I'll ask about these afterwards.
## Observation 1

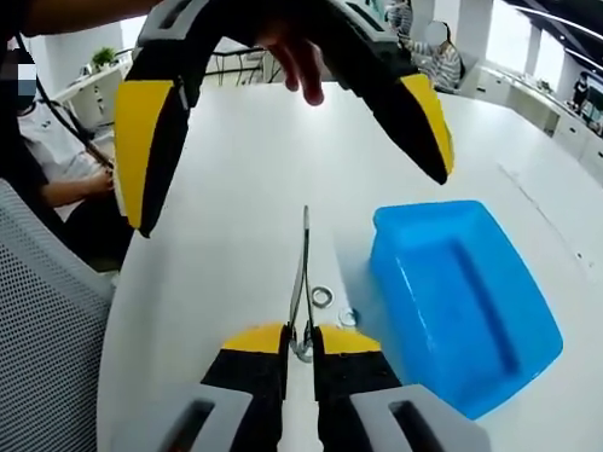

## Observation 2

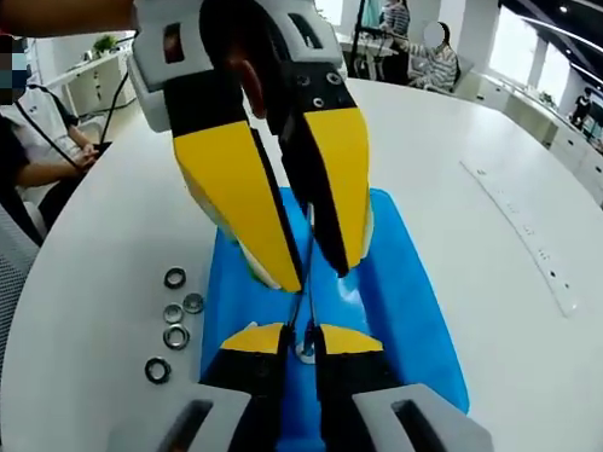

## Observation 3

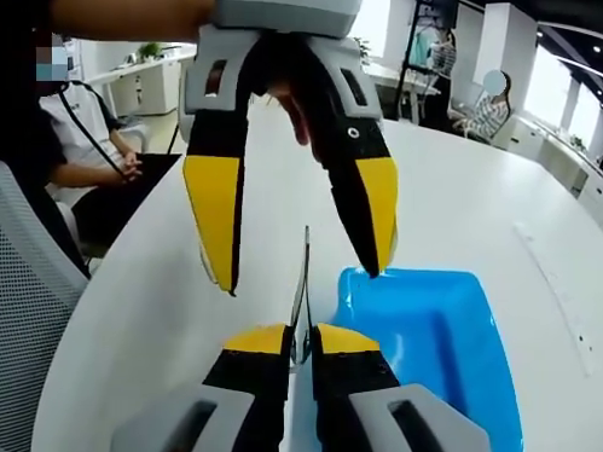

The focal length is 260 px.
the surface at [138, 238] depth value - 24.1 cm
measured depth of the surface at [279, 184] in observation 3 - 34.8 cm
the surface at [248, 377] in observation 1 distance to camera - 6.6 cm
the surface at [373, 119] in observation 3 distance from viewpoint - 11.4 cm
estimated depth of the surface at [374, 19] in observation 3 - 286.3 cm
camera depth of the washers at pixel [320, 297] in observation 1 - 19.9 cm
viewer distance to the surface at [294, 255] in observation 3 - 25.3 cm
